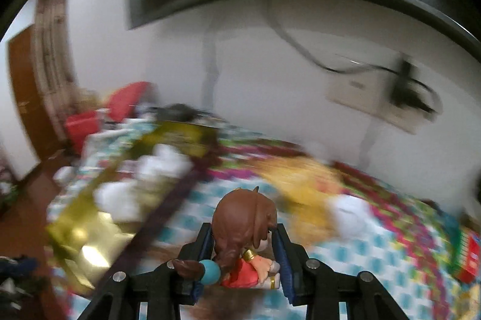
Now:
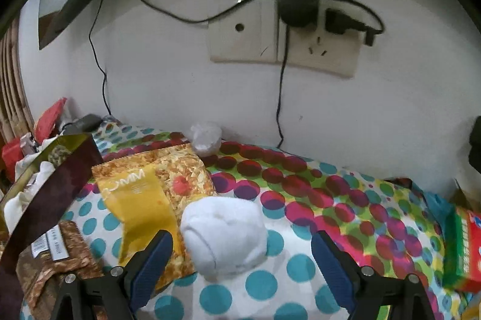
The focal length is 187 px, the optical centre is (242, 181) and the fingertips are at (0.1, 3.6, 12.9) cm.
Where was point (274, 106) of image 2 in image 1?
[361, 140]
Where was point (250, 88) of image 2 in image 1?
[351, 125]
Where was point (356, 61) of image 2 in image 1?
[419, 125]
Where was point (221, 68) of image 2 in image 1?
[331, 105]
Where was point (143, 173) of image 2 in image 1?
[302, 174]
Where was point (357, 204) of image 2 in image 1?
[404, 212]
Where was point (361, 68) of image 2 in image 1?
[421, 129]
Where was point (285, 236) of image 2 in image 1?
[370, 223]
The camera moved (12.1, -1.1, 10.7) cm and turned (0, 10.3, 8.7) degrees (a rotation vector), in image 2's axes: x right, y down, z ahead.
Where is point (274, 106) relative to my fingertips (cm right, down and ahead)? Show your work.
In image 1: (361, 140)
Lens distortion: too large to triangulate
Depth by eye ≈ 21.6 cm
Right of the camera ≈ 4.0 cm
Down from the camera ≈ -9.2 cm
Offset = (right, down, depth) − fingertips = (4.0, -9.2, 21.6) − (0.1, 3.6, 12.9) = (3.9, -12.8, 8.7) cm
Between the fingers? no
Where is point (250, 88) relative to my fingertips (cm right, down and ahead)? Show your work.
In image 1: (351, 125)
Lens distortion: too large to triangulate
Depth by eye ≈ 21.1 cm
Right of the camera ≈ 1.0 cm
Down from the camera ≈ -11.5 cm
Offset = (right, down, depth) − fingertips = (1.0, -11.5, 21.1) − (0.1, 3.6, 12.9) = (0.9, -15.1, 8.2) cm
Between the fingers? no
